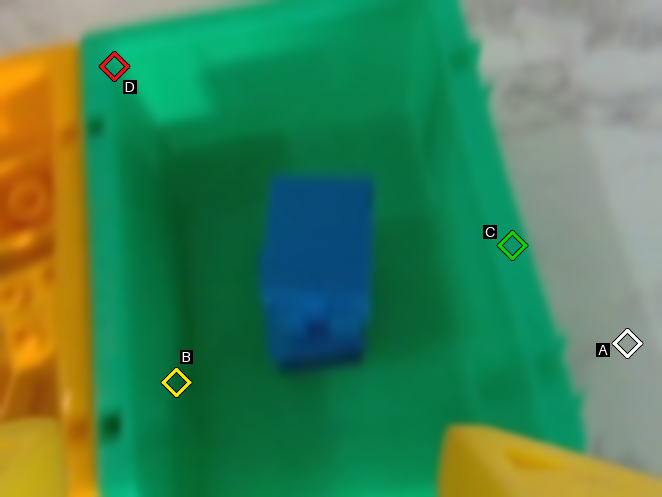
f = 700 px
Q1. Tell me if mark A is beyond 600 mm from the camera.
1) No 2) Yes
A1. 1) No

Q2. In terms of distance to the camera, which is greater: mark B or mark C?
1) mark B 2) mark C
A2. 1) mark B

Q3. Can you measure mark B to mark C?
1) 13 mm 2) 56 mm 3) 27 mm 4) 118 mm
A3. 4) 118 mm

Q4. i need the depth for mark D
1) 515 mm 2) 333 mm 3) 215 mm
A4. 3) 215 mm

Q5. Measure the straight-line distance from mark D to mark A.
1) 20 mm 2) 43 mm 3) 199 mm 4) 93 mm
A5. 3) 199 mm

